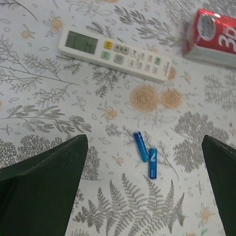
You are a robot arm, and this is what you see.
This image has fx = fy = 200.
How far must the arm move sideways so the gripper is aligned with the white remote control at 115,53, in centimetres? 4.1 centimetres to the left
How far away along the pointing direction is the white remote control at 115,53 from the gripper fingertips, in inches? 5.9 inches
